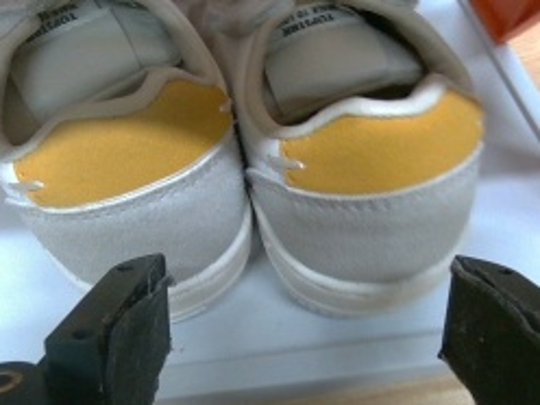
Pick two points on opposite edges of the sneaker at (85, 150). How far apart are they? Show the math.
Physical size ≈ 5.4 cm
Endpoints: (3, 189), (223, 85)
Size in pixels = √((223 − 3)² + (189 − 85)²) = 243 px
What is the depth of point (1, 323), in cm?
14.2
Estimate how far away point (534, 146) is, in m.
0.178
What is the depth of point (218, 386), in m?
0.132
